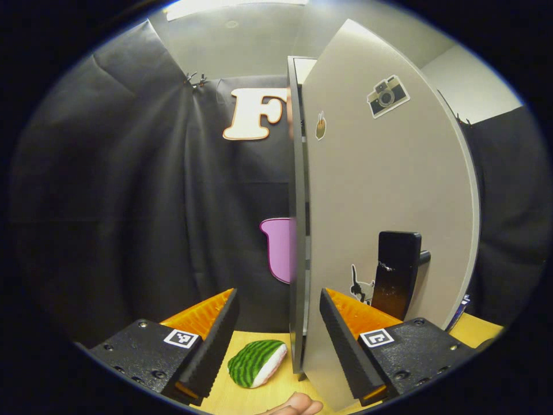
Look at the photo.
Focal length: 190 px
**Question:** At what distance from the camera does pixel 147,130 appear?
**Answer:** approximately 408 mm

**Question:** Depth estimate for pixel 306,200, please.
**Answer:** approximately 306 mm

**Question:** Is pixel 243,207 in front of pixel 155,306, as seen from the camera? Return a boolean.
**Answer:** false

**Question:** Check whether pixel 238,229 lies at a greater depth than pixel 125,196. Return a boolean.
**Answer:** true

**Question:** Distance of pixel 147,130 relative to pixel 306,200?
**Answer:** approximately 518 mm

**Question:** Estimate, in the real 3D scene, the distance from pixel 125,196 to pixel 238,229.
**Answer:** approximately 410 mm

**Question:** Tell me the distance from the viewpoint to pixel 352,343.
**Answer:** approximately 59 mm

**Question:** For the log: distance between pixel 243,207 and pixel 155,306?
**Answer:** approximately 489 mm

